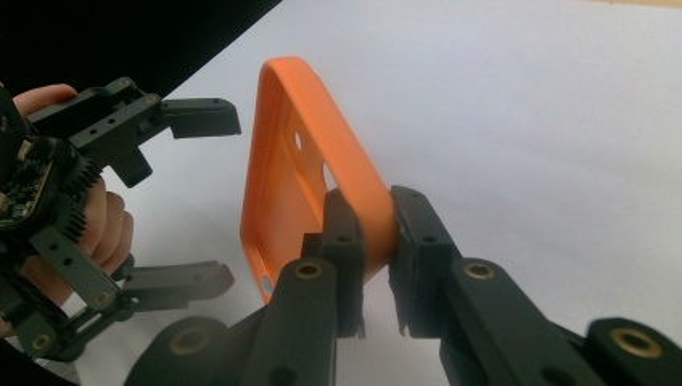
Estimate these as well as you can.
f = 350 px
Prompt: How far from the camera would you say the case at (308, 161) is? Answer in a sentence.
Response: The camera is 0.129 meters from the case at (308, 161).

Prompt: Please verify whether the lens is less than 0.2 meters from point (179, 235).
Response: no

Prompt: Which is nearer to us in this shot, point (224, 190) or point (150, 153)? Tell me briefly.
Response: Looks like point (224, 190).

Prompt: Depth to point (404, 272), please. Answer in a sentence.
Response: It's roughly 0.078 meters from the lens.

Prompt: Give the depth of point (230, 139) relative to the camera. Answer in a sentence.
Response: It's about 0.357 meters away.

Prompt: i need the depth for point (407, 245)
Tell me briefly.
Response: 0.077 meters.

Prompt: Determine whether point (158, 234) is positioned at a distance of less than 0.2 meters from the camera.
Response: no

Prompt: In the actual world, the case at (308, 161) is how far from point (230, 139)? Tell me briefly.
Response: Looks like 0.253 meters.

